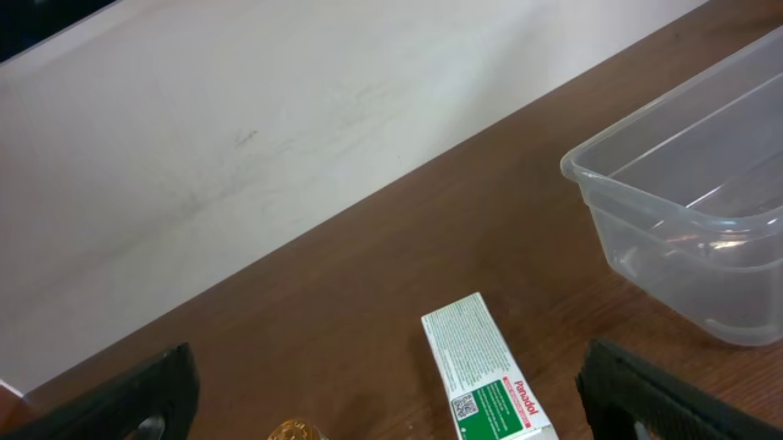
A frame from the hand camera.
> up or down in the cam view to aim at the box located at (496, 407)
Down
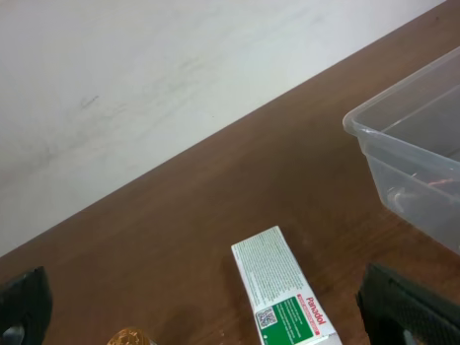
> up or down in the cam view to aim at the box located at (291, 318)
Down
